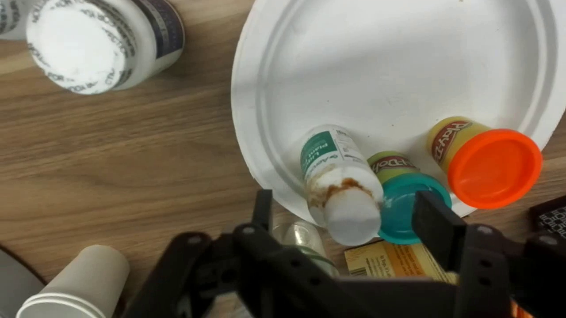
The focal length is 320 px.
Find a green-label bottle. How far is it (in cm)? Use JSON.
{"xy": [338, 176], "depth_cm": 16.9}
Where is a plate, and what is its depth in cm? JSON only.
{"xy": [380, 70], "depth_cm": 21.7}
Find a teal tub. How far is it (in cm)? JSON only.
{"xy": [398, 203], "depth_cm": 20.2}
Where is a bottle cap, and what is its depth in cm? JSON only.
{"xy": [77, 48], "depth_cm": 13.2}
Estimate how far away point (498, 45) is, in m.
0.210
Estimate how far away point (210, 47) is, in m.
0.212
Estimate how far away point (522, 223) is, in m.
0.276
